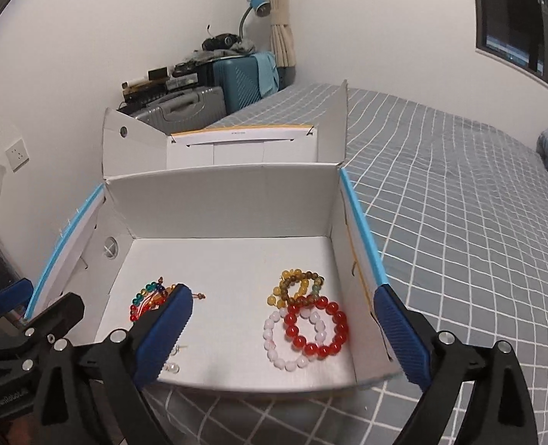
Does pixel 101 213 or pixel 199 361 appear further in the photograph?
pixel 101 213

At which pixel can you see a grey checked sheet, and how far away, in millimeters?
(453,222), 364 millimeters

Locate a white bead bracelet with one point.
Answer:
(279, 352)

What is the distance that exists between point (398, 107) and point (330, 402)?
3.614ft

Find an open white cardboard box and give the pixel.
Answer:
(222, 199)

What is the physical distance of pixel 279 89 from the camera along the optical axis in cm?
120.4

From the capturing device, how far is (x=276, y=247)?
0.34m

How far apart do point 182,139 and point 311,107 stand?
0.64 metres

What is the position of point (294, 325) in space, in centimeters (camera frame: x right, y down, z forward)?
(2.0, 10.6, 22.6)

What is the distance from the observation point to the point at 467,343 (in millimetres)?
188

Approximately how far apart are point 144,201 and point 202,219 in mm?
94

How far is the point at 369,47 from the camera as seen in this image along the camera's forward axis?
34.06 inches

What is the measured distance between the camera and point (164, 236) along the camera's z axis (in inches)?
13.90

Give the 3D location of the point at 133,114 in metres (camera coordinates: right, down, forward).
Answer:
(-0.503, -0.383, 0.669)

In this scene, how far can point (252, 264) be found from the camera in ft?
1.03

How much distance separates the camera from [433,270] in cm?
28.1

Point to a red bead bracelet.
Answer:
[315, 327]

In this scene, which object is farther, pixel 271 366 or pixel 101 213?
pixel 101 213

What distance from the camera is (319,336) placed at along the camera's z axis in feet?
0.76

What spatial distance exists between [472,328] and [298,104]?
3.252ft
